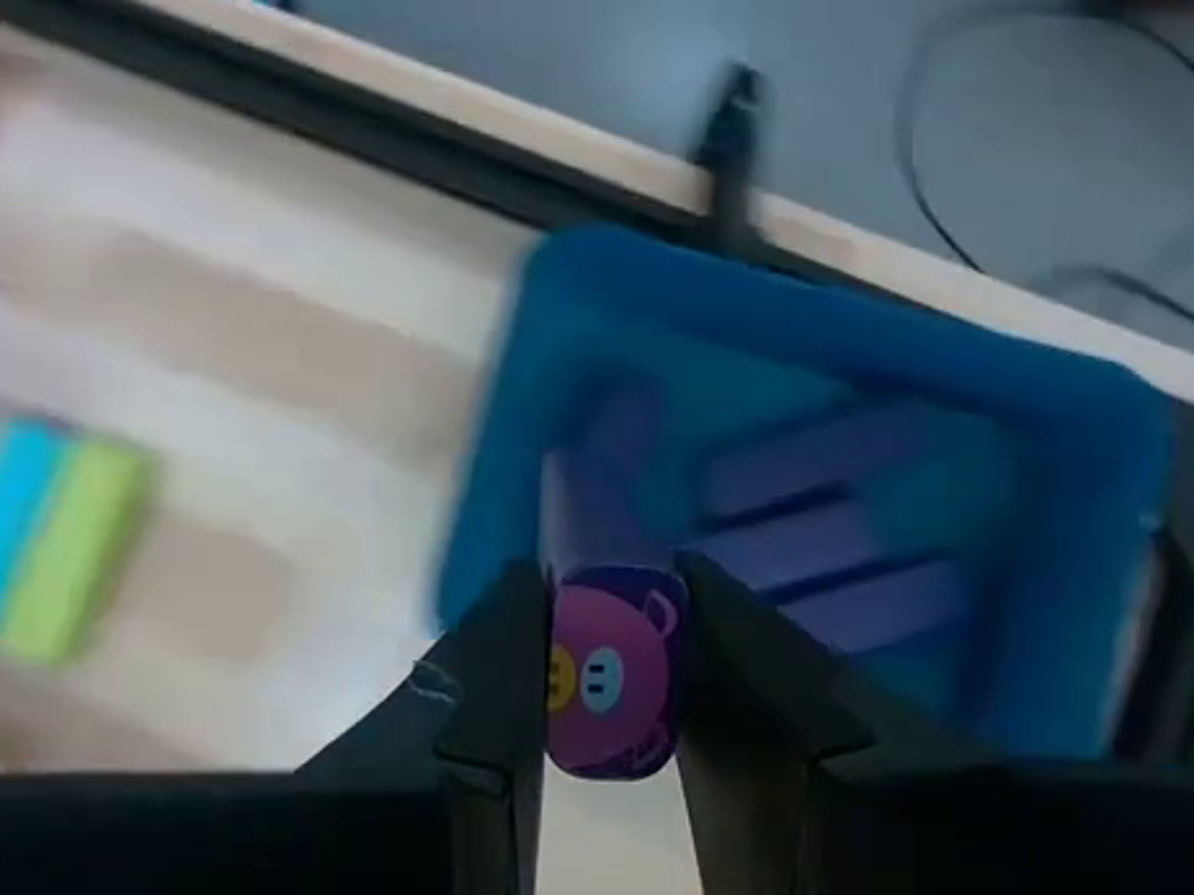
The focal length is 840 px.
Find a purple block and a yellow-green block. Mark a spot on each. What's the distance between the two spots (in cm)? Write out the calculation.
Purple block: at (860, 617), depth ≈ 28.1 cm
Yellow-green block: at (73, 553), depth ≈ 28.5 cm
Offset across the image ≈ 26.8 cm
Depth offset = 28.5 − 28.1 = 0.4 cm
Straight-line distance = √(offset across the image² + depth offset²) = √(26.8² + 0.4²) = 26.8 cm
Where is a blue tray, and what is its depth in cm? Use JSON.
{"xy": [762, 346], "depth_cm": 28.9}
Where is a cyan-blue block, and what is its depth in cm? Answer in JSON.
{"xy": [6, 514], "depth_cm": 28.6}
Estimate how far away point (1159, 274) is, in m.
1.157
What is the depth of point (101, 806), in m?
0.034
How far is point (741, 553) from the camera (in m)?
0.282
